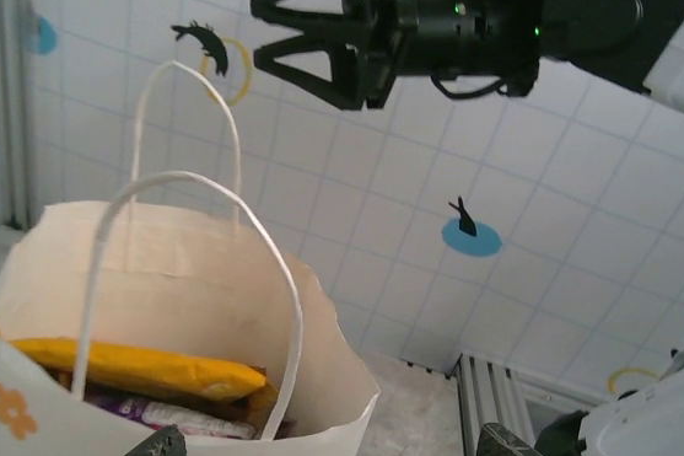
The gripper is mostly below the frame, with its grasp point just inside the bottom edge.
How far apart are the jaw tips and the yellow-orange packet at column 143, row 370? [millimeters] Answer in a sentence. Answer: The gap is 173 millimetres.
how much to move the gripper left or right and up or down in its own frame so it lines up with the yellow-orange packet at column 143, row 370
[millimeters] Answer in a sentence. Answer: Move 93 millimetres left and 76 millimetres down.
